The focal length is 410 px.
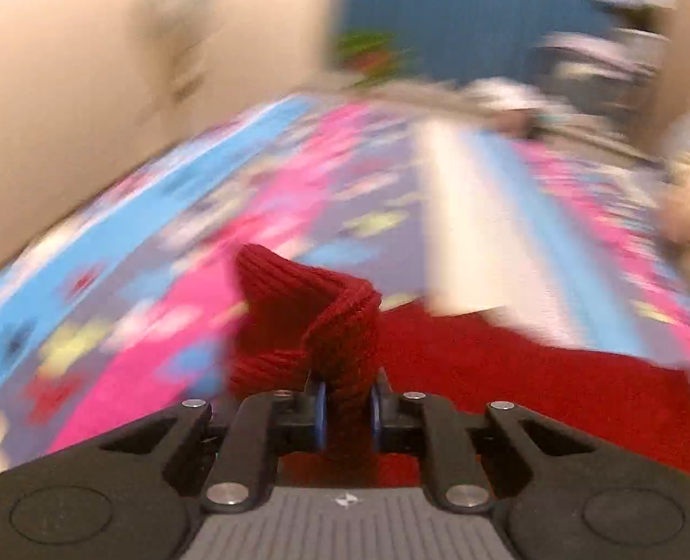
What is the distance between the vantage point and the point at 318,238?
0.593 m

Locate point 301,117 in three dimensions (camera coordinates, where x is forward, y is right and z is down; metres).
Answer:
(1.208, -0.137, -0.512)

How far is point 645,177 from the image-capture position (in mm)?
1322

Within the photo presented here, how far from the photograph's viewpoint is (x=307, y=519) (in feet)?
0.180

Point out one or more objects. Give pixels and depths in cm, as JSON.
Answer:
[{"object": "red knitted garment", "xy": [526, 380], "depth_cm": 37.2}, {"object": "flowered bedspread", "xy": [154, 293], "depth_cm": 43.5}]

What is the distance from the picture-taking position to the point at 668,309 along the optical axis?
560mm

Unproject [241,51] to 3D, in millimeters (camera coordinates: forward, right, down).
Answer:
(1857, -551, -1201)

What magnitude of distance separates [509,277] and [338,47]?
2015 millimetres

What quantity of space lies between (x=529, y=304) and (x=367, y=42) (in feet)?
6.479

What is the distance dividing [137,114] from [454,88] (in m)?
1.758

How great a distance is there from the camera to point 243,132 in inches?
39.73

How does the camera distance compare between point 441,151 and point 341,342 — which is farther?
point 441,151

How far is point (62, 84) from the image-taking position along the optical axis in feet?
3.863

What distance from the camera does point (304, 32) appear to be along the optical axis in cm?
180.5

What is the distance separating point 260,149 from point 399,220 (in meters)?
0.426

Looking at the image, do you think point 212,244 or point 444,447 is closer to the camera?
point 444,447

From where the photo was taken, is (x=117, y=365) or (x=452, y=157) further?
(x=452, y=157)

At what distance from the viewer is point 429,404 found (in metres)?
0.098
